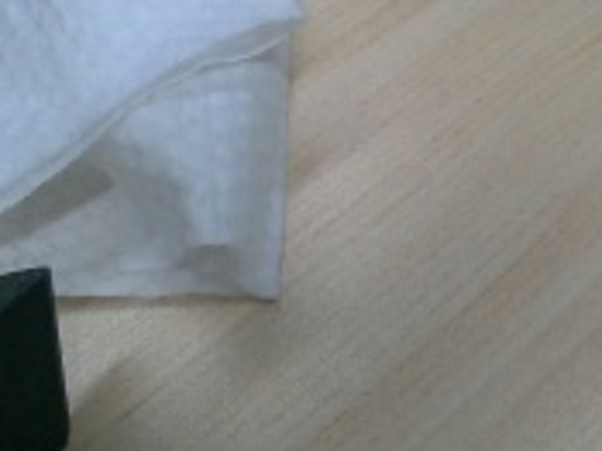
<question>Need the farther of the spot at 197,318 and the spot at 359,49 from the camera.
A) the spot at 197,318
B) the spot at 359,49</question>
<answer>B</answer>
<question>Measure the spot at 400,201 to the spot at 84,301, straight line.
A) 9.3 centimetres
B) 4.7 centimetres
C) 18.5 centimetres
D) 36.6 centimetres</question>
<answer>B</answer>
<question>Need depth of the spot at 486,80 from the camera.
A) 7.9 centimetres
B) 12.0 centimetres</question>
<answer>B</answer>
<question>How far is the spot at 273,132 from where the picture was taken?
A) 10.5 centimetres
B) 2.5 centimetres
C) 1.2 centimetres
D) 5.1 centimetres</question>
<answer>A</answer>
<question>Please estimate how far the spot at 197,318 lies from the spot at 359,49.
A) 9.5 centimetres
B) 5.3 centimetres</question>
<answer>B</answer>
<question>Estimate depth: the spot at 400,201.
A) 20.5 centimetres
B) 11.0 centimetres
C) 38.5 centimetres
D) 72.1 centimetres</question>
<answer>B</answer>
